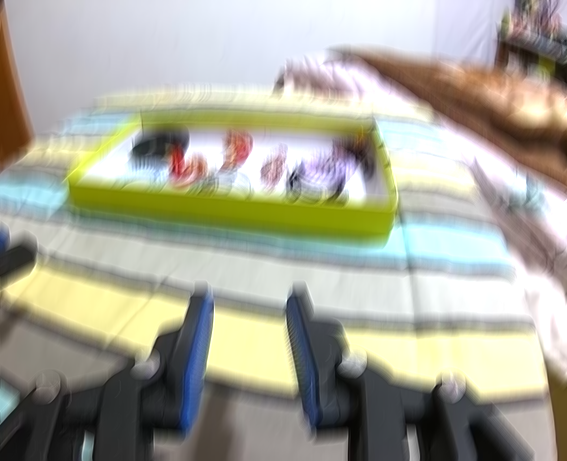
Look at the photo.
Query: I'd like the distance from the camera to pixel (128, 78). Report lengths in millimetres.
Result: 1176
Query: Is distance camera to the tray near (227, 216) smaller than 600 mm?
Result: Yes
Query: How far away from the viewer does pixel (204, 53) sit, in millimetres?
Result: 1232
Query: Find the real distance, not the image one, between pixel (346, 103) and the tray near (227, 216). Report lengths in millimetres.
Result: 337
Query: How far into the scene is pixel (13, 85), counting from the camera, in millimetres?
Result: 718
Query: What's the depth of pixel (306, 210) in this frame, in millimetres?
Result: 232
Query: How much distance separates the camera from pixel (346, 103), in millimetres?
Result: 487
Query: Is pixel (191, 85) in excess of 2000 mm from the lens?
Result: No
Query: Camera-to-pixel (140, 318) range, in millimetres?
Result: 184
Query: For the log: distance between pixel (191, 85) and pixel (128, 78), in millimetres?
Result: 279
